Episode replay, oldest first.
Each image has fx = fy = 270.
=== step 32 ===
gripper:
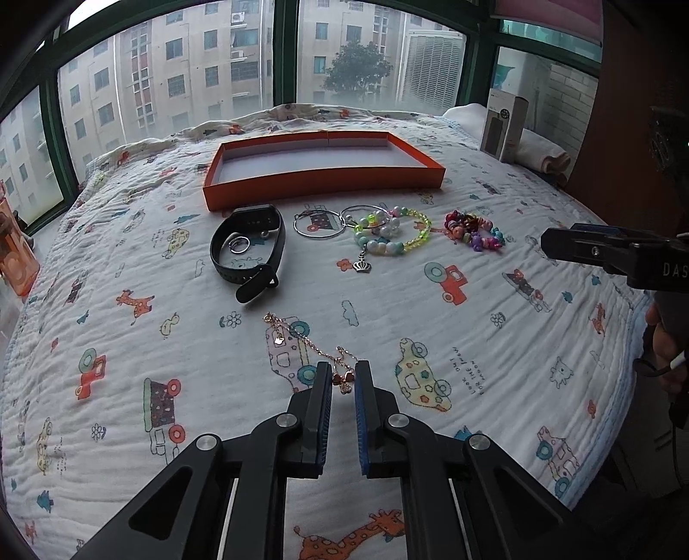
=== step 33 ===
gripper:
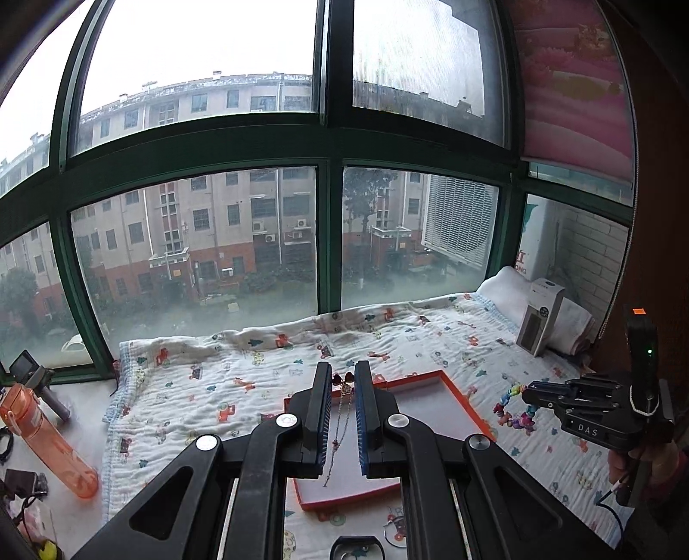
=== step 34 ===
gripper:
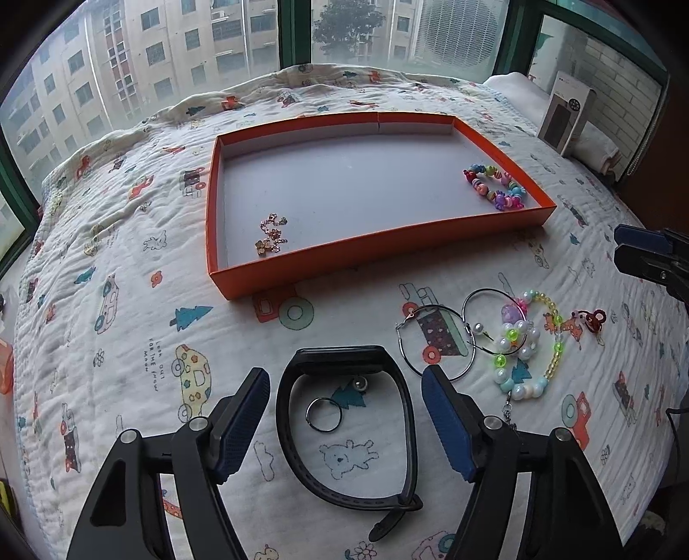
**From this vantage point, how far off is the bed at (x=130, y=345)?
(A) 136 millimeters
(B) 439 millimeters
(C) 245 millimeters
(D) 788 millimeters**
(A)

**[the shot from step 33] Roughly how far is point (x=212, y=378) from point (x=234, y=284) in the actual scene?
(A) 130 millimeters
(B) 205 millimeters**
(B)

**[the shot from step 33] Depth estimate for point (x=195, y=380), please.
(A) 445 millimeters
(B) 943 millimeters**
(A)

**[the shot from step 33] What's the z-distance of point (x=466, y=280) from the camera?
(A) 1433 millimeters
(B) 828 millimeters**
(B)

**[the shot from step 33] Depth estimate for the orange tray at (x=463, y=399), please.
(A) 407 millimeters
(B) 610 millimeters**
(A)

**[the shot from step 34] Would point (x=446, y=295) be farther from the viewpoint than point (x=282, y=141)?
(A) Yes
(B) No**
(B)

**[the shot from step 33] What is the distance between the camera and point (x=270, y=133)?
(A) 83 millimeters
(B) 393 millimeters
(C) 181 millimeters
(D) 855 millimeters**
(B)

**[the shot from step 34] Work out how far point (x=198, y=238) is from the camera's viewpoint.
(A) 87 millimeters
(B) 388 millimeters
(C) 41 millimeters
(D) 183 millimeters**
(D)

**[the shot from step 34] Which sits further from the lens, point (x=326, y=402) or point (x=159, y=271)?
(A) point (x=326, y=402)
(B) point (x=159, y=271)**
(B)

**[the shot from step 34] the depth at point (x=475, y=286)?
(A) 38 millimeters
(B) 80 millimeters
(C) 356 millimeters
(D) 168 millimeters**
(D)

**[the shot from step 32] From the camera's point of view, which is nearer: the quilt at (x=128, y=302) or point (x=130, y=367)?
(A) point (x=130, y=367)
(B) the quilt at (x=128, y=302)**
(A)

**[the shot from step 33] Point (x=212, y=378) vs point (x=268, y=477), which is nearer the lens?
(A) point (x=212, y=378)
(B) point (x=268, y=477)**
(B)

